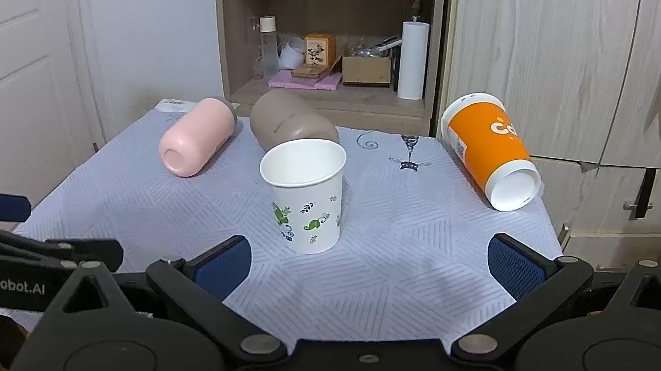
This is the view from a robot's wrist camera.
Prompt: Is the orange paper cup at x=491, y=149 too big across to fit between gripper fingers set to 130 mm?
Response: Nope.

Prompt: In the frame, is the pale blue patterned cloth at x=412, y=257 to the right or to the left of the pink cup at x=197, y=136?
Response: Right.

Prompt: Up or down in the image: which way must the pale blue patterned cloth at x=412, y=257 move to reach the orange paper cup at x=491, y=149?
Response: Up.

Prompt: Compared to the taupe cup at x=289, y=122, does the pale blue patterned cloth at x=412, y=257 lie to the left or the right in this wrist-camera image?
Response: Right.

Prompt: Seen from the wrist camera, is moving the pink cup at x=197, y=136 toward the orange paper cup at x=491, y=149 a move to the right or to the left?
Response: Right.

